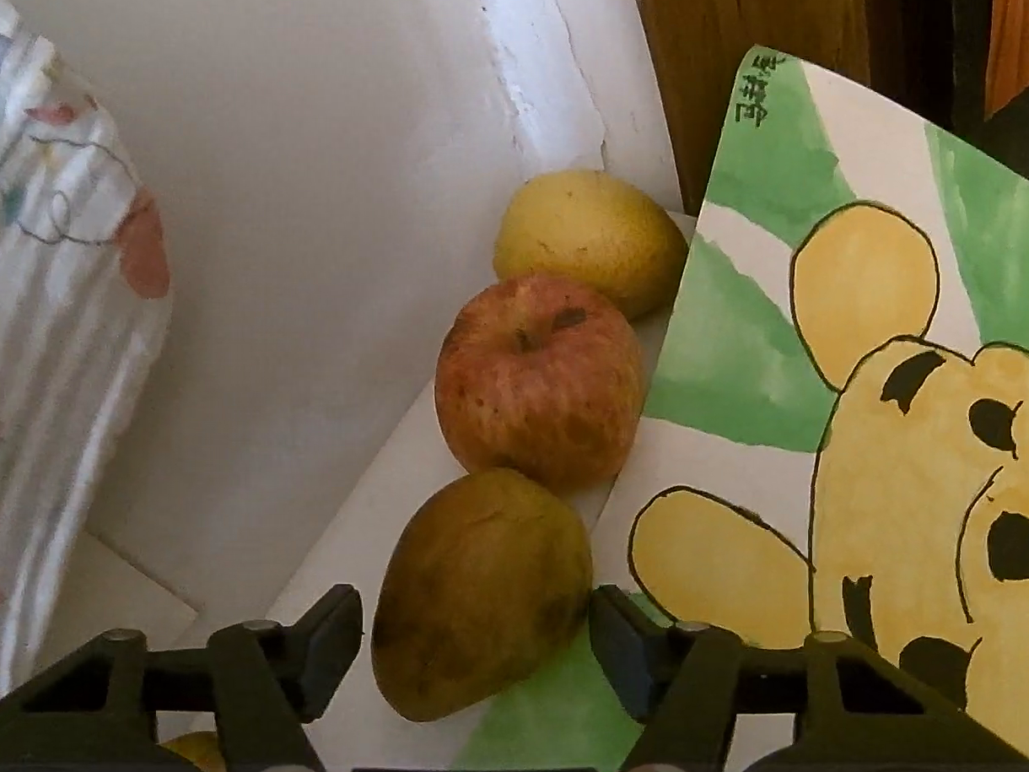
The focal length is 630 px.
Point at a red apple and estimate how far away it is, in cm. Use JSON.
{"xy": [539, 386], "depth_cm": 16.9}
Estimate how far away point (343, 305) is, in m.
0.205
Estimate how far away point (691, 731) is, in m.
0.066
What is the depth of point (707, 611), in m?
0.166
